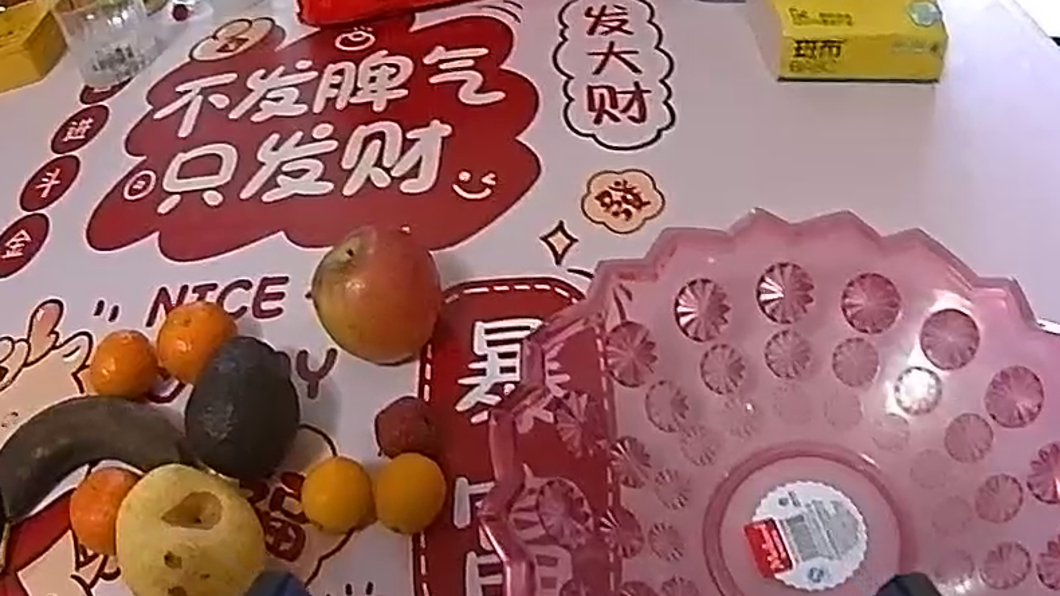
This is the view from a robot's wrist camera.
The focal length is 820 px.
Considering only the image's vertical axis, to reach the small orange at <197, 328>, which way does the pink bowl at <772, 419> need to move?
Answer: Up
In the robot's view, is the apple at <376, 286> wider than 13cm?
Answer: No
How should the small orange at <197, 328> be displaced, using the camera's left/right, up/down and forward/back directions, so that it sits where the apple at <376, 286> is? Answer in cm.
Answer: Right by 10.3cm / up by 1.9cm / back by 0.9cm
Would a person carrying the small orange at <197, 328> over to the pink bowl at <772, 419> have to move it toward the right or the left side of the photo?
Answer: Right
